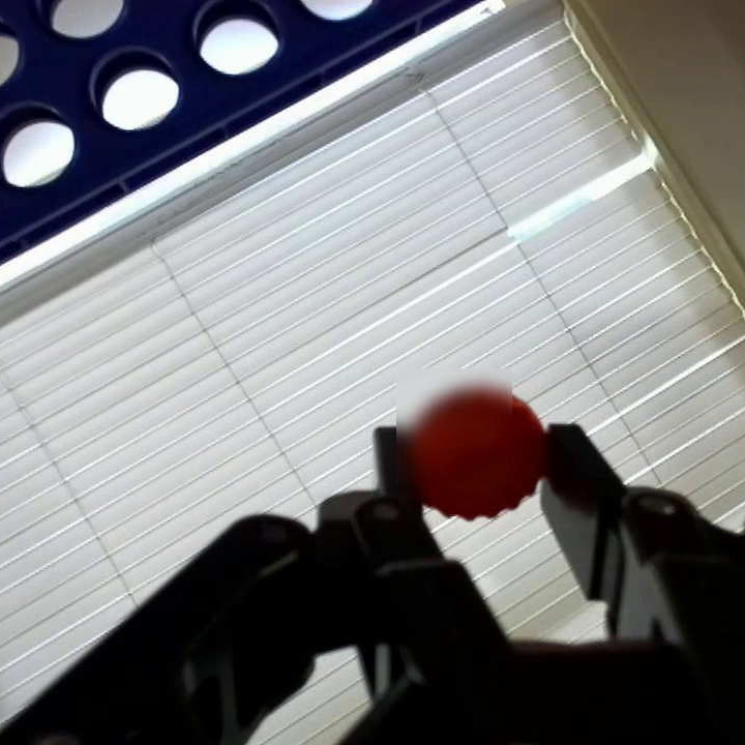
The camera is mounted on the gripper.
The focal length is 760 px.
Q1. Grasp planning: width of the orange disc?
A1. Maybe 2.8 cm.

